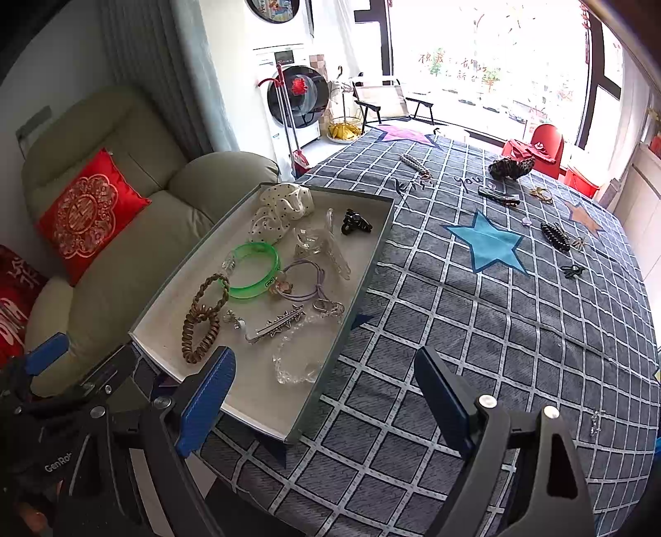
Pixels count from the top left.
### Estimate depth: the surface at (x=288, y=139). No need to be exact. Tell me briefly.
Somewhere near 119 centimeters.

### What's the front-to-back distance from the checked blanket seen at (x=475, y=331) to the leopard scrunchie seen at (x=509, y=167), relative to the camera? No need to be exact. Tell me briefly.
Roughly 14 centimeters farther from the camera.

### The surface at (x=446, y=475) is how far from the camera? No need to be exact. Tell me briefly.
About 14 centimeters from the camera.

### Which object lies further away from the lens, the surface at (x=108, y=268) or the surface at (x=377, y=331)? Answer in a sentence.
The surface at (x=108, y=268) is more distant.

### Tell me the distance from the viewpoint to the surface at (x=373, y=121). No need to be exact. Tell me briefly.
141 centimeters, roughly.

